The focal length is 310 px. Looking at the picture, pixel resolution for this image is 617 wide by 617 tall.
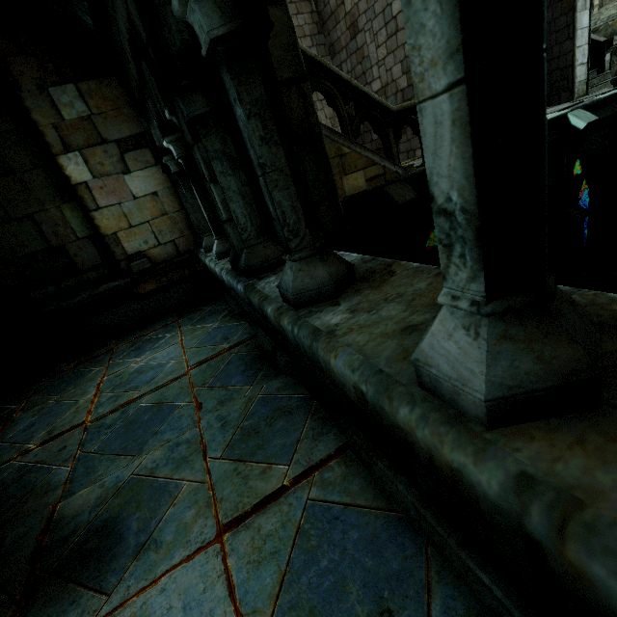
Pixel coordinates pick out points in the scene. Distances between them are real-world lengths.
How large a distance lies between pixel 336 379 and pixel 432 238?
31792 mm

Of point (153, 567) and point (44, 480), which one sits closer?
point (153, 567)

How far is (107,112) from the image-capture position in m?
4.30

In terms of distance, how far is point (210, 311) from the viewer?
15.6ft

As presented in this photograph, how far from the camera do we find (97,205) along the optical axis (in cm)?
450

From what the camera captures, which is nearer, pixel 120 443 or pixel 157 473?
pixel 157 473

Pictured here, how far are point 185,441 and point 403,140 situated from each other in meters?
10.7

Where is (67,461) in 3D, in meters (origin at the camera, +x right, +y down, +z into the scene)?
(-1.92, 1.22, 2.46)

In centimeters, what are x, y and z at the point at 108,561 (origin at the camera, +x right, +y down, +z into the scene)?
(-102, 130, 158)

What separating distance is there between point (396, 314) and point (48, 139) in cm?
532

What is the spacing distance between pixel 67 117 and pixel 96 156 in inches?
21.0

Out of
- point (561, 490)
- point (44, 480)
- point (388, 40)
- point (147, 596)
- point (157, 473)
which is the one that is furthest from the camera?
point (388, 40)

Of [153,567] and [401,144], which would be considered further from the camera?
[401,144]

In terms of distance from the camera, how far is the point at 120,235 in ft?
15.4

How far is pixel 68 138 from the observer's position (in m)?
4.19

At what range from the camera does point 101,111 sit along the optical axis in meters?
4.27

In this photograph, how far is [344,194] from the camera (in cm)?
612

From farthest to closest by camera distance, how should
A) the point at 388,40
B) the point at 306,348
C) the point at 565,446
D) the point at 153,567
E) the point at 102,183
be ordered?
the point at 388,40 > the point at 102,183 > the point at 153,567 > the point at 306,348 > the point at 565,446

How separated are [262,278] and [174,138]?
1840 millimetres

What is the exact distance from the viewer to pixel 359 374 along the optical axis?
92cm

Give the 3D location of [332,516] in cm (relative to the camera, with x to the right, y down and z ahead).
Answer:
(11, 96, 143)

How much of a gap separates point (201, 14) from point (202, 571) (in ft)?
7.30

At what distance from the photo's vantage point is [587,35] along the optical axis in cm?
1047
